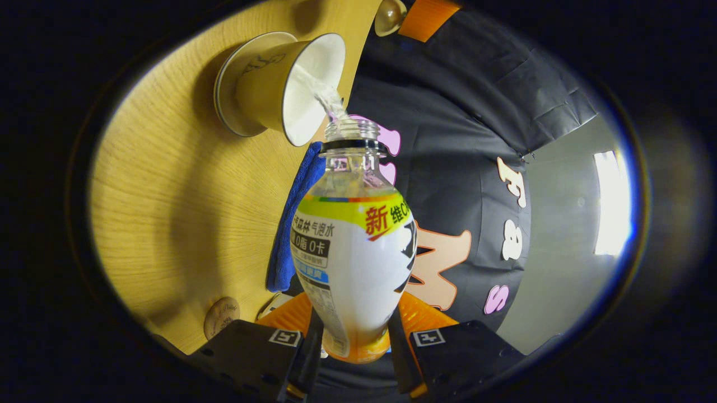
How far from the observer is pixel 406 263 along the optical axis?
0.229 feet

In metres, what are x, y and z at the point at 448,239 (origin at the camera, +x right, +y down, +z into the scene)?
(0.340, 0.146, 0.618)

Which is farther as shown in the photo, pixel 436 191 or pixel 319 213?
pixel 436 191

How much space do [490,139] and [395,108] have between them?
23.09 inches

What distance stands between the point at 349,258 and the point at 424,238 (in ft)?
1.972

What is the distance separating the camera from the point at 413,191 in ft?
2.089

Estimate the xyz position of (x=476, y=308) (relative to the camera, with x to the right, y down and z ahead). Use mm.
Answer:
(553, 550, 584)

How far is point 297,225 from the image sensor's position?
0.069 m

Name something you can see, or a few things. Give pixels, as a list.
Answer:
- teacup [280, 84]
- tilted water bottle [353, 268]

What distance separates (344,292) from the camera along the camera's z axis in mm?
65

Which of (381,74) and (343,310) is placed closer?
(343,310)

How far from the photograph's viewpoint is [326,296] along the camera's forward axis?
68 mm

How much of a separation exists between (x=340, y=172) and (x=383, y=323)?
0.094 meters

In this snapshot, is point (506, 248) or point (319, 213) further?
point (506, 248)

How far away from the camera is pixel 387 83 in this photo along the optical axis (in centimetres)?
63.2

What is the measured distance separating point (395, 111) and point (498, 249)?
0.892 metres

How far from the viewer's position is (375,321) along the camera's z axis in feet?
0.245

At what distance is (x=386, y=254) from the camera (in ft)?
0.208
